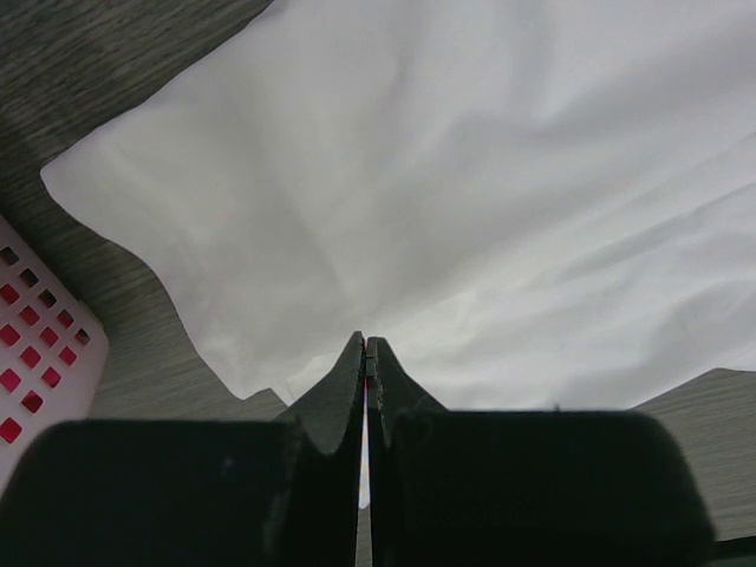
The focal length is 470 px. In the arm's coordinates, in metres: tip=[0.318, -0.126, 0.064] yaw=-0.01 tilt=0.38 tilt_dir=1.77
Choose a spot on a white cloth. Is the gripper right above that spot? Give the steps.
White cloth: pixel (504, 188)
Where the gripper would land: (379, 273)
Error right in the picture ≈ 0.046 m
Error up in the picture ≈ 0.037 m
Picture right, in the arm's axes = (cos(yaw), sin(yaw)) = (cos(-0.01), sin(-0.01)) = (1.000, -0.010)
Picture up, in the arm's axes = (-sin(yaw), cos(yaw)) = (0.010, 1.000)
Move = error right · picture right + error up · picture up = 0.046 · (1.000, -0.010) + 0.037 · (0.010, 1.000) = (0.046, 0.037) m
Goal = tip + move = (0.318, -0.126) + (0.046, 0.037) = (0.364, -0.089) m
Length of the move = √(0.046² + 0.037²) = 0.059 m
Lined up (within 0.02 m)? 0.059 ≥ 0.02, so no
